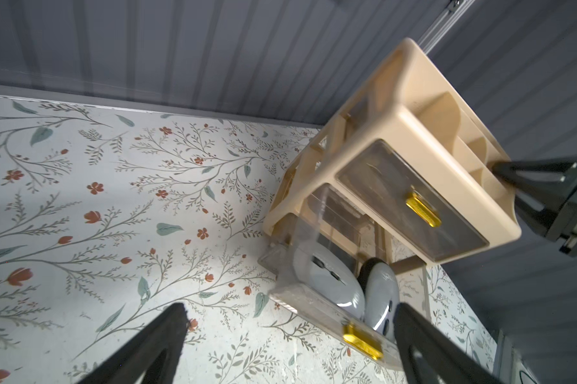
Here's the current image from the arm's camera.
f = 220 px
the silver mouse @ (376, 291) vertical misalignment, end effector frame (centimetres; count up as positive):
-13.3
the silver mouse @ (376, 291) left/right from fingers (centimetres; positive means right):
+10.6
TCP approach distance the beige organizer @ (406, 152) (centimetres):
12.2
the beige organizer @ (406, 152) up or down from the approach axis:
up
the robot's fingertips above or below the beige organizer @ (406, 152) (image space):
below
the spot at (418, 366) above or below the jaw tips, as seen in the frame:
below
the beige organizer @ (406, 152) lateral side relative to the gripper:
right
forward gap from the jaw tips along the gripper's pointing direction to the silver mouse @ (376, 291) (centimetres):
12.1
